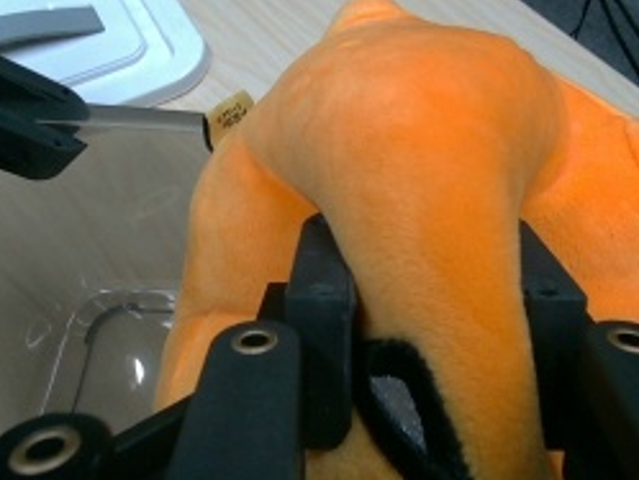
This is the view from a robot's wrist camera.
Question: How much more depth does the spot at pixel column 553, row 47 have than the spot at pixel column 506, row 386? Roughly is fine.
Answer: Roughly 359 millimeters

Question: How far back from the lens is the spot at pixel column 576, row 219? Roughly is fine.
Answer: Roughly 99 millimeters

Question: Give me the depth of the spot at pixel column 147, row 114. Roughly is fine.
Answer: Roughly 212 millimeters

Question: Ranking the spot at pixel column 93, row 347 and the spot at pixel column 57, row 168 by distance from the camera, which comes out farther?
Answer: The spot at pixel column 93, row 347

